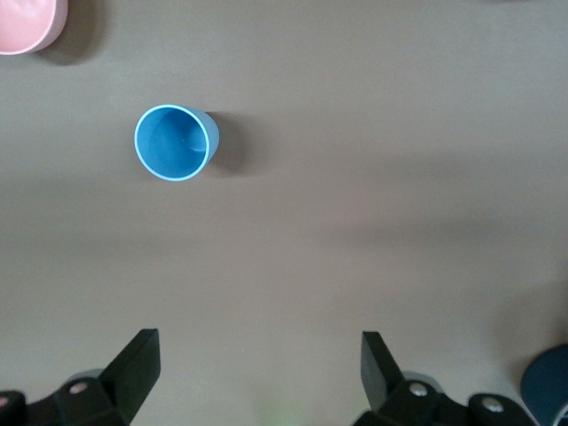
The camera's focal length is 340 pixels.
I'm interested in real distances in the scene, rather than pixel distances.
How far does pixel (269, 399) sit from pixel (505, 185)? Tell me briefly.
Straight line: 0.508 m.
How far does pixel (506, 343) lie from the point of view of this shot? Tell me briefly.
Depth: 0.544 m.
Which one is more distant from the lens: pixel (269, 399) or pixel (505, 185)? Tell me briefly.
Pixel (269, 399) is deeper.
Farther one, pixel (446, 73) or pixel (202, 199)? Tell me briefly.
Pixel (202, 199).
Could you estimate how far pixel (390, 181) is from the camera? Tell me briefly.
Roughly 0.466 m.
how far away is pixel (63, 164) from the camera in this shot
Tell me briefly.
It's roughly 0.475 m from the lens.
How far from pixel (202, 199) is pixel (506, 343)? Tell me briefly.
About 0.525 m.
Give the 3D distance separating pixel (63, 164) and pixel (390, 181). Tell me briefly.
~0.452 m
